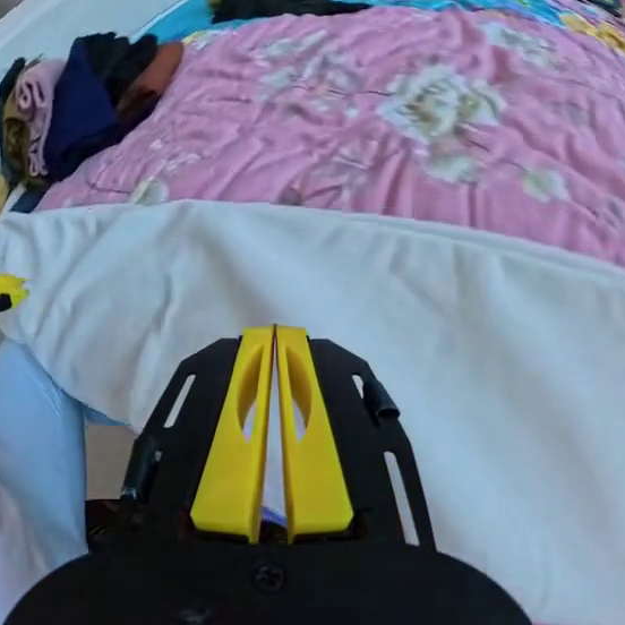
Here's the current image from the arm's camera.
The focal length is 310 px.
how far away is point (116, 561) from the camera in this shot
Measure in m. Leave out the unit.
0.038
Next, the distance between point (397, 296) and point (323, 245). Measure in m. Leave out the unit.
0.079
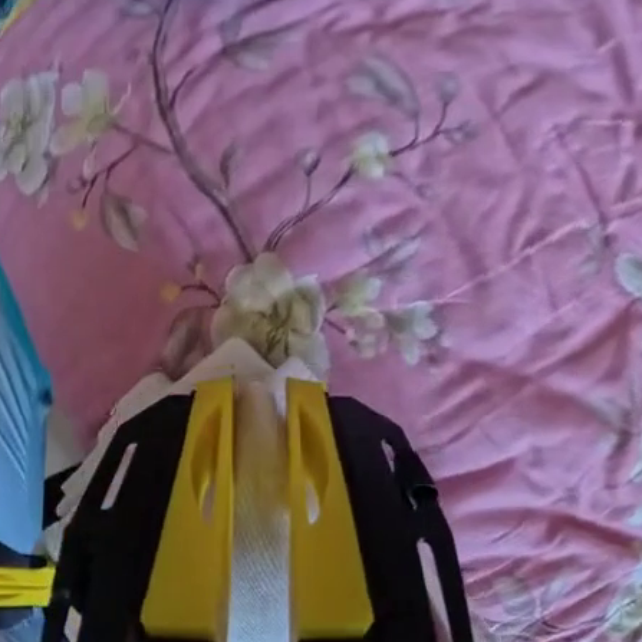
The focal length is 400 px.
how far away is point (53, 131) from the camera in this shot
Measure in m. Leave out the unit.
0.295
Next, the distance between point (13, 398) and point (540, 239). Measure in m. Leave out the unit.
0.550
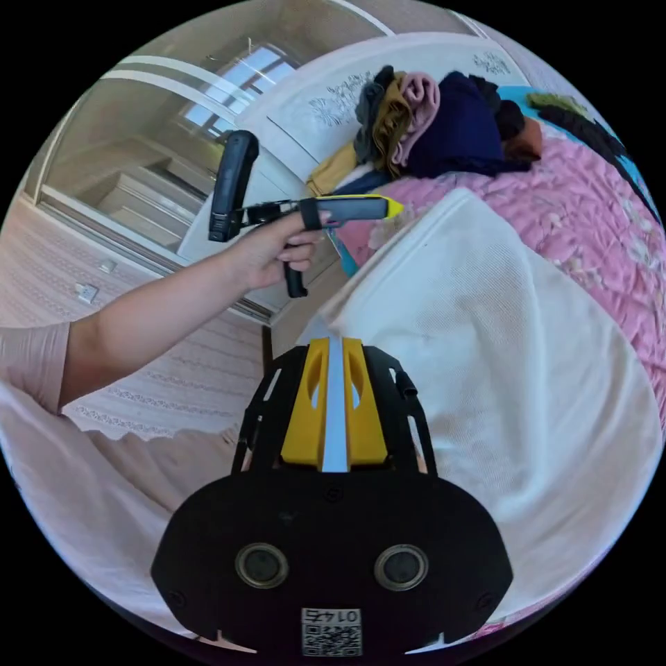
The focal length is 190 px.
how far away is point (471, 434) from the camera in this shot
Measure in m. Leave out the unit.
0.186
Next, the distance between point (351, 485) and point (441, 433). Measure in m. Leave out the unit.
0.235
